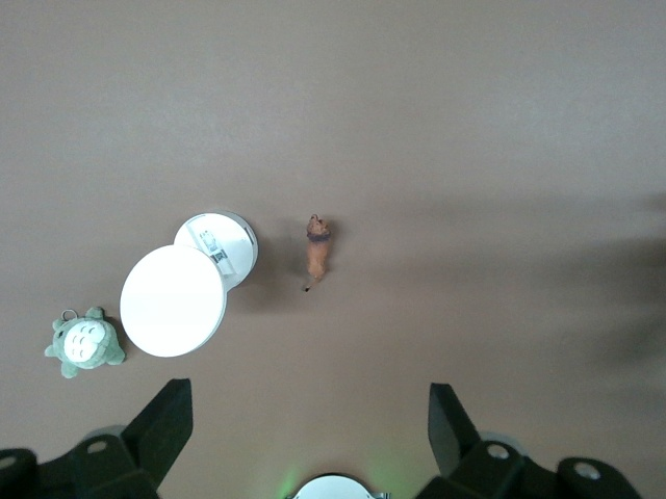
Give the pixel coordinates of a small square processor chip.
can't see any small square processor chip

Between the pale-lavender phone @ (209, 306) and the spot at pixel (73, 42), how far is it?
not in view

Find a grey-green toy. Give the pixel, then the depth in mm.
(86, 343), 593 mm

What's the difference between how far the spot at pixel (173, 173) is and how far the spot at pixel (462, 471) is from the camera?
~503 mm

